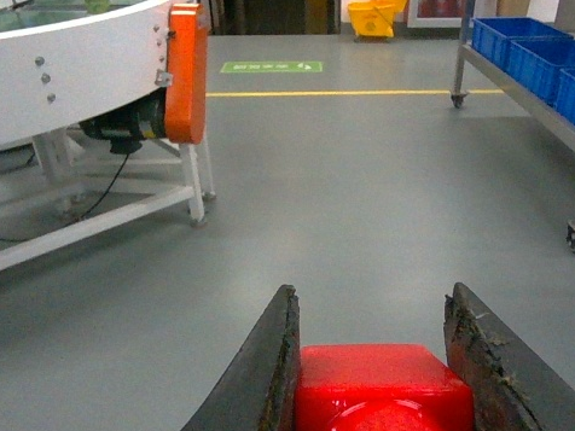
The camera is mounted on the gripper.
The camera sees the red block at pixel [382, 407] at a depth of 7.8 cm.
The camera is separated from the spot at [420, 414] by 7.7 cm.
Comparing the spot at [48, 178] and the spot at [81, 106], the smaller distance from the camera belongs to the spot at [81, 106].
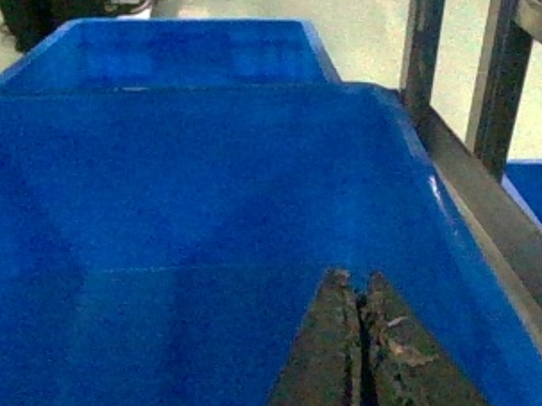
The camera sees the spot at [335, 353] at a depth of 8.2 cm.
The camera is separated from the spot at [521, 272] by 63.8 cm.
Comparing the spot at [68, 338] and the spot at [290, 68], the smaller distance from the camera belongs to the spot at [68, 338].
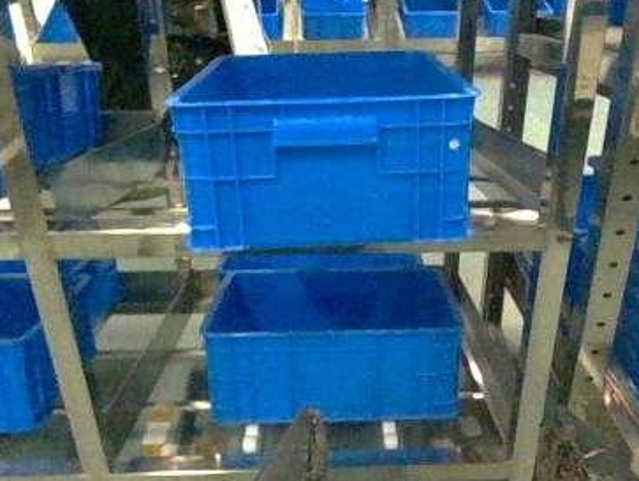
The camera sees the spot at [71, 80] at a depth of 139.9 cm.
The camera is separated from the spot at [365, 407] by 116.7 cm.
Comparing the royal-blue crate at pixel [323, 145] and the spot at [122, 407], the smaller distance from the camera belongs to the royal-blue crate at pixel [323, 145].
